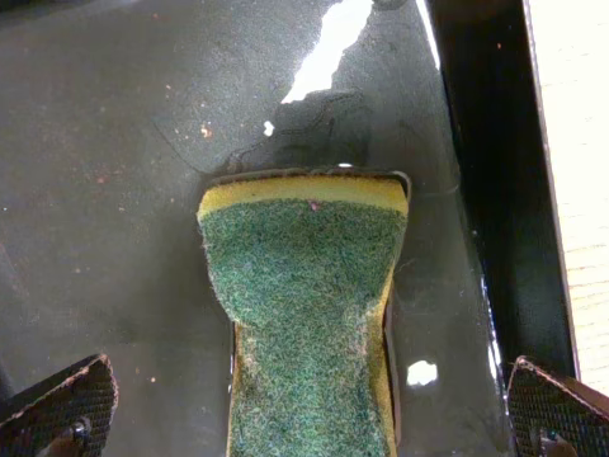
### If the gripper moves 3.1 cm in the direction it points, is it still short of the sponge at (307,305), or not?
No.

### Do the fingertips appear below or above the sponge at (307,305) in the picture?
Below.

